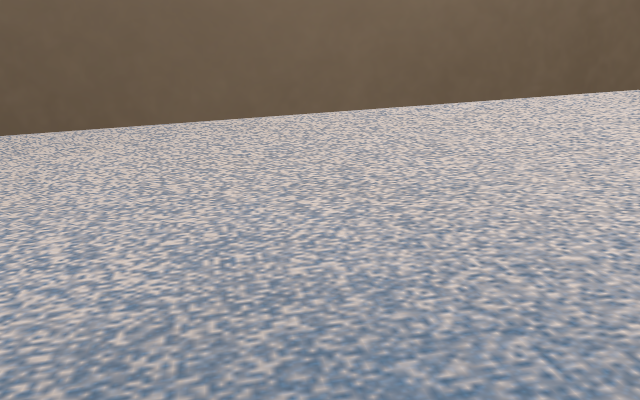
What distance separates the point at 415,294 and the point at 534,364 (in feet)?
0.196

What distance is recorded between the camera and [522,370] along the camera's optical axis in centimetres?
17.6

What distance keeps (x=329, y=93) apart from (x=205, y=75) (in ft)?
0.899

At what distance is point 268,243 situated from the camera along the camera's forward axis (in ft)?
0.972

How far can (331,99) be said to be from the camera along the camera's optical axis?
1335 mm

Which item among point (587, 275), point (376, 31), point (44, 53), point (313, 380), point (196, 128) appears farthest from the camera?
point (376, 31)

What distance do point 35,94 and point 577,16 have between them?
1.216 m

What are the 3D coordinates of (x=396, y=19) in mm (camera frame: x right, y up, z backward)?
(169, 399, -1315)

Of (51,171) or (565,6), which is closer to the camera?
(51,171)

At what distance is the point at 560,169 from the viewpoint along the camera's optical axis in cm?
41.5

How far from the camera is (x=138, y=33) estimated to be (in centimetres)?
122.8

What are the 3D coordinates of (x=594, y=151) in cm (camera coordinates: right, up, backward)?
(21.5, 3.8, -46.6)

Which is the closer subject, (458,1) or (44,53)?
(44,53)

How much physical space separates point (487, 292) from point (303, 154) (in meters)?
0.304

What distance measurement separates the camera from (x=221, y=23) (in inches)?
49.30

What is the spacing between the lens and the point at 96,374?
18.6cm

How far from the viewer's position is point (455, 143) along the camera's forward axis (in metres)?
0.528

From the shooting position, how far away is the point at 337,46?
1307 millimetres

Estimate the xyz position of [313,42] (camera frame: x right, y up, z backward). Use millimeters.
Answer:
(-14, 343, -1296)

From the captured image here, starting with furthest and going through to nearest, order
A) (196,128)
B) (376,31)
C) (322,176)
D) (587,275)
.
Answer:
(376,31), (196,128), (322,176), (587,275)

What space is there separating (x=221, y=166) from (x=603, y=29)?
1250mm

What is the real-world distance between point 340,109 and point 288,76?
139mm
